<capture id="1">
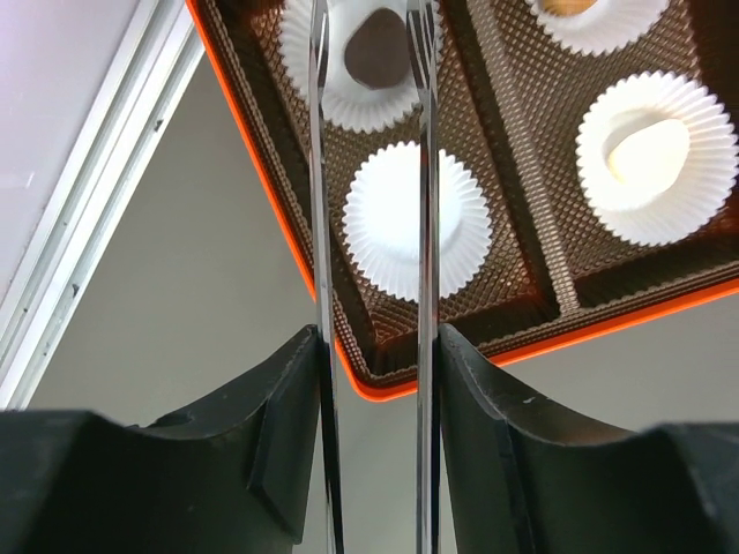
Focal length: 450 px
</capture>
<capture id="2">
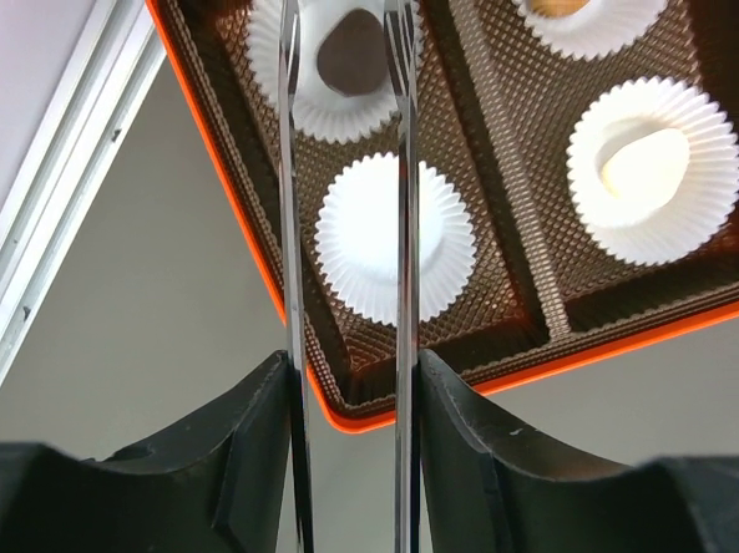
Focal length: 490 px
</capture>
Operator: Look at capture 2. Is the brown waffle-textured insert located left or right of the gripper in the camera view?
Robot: right
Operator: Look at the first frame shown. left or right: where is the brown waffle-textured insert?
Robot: right
